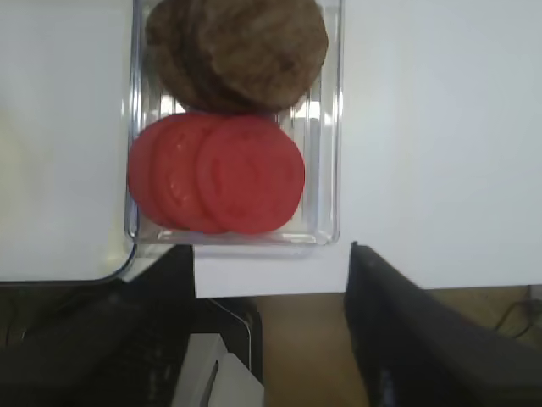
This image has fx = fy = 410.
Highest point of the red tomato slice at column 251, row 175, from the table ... 4.4 cm
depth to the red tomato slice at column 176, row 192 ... 25.8 cm
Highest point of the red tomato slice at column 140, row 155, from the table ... 5.4 cm
